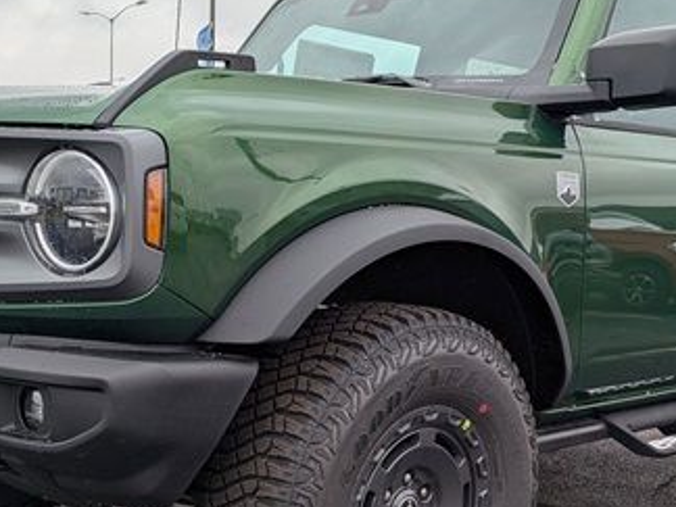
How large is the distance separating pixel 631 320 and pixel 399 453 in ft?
3.36

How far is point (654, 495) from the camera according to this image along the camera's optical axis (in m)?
4.41

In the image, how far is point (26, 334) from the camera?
2237 mm

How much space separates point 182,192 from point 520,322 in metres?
1.15

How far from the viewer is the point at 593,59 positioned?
2.68m

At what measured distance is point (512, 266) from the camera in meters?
2.73

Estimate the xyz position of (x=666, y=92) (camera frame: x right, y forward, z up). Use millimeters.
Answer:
(788, 2629, 384)

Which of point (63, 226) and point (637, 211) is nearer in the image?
point (63, 226)

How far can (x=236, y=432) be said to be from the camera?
2.28 metres

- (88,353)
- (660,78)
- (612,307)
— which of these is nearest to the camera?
(88,353)

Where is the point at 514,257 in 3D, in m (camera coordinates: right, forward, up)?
(0.43, 2.67, -0.01)

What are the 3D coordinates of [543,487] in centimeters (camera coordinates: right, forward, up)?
(85, 443, -96)

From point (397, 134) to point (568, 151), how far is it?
0.65 meters

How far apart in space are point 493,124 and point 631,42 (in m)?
0.38

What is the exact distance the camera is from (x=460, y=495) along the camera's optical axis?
103 inches

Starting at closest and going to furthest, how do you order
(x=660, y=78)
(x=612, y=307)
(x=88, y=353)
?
(x=88, y=353)
(x=660, y=78)
(x=612, y=307)

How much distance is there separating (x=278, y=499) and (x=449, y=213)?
0.80 meters

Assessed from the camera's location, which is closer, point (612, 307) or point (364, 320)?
point (364, 320)

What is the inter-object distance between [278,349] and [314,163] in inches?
16.0

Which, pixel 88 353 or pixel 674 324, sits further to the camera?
pixel 674 324

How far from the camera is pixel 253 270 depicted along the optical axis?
2228 mm

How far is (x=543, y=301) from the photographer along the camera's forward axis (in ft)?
9.25

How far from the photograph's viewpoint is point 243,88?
2.30 m
